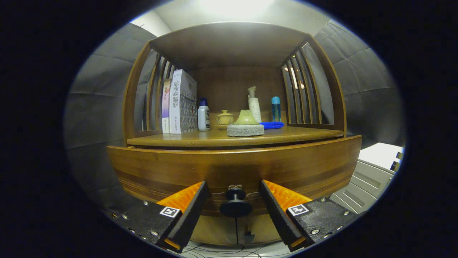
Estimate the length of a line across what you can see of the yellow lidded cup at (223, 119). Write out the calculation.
Real span ≈ 8.5 cm
Endpoints: (216, 127), (230, 113)
Span in the image = √((230 − 216)² + (127 − 113)²) = 20 px
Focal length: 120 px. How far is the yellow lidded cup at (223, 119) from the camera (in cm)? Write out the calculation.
Depth = focal length × real span ÷ span in the image = 120 × 8.5 ÷ 20 = 51.0 cm
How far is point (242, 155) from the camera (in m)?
0.14
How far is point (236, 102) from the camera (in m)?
0.59
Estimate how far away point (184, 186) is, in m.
0.15
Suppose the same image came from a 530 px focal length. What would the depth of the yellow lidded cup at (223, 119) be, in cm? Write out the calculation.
Depth = focal length × real span ÷ span in the image = 530 × 8.5 ÷ 20 = 225.2 cm
